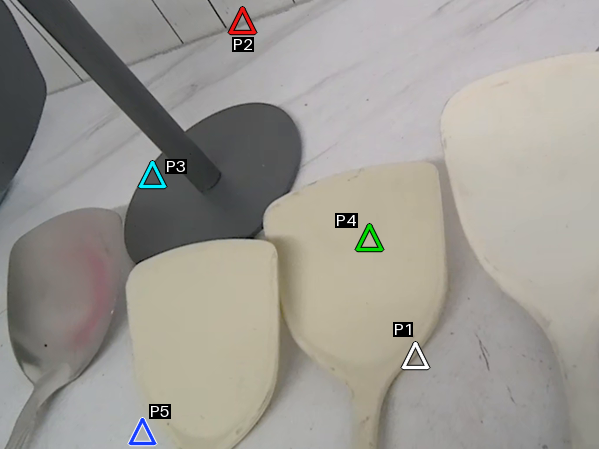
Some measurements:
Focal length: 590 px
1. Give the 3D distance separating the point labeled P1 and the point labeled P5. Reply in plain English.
It's about 15.6 centimetres.
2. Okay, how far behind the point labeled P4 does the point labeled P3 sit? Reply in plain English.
About 17.7 centimetres further away.
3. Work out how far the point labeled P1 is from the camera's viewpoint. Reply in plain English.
It's about 27.3 centimetres away.
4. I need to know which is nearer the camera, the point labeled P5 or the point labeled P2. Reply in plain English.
The closer one is the point labeled P5.
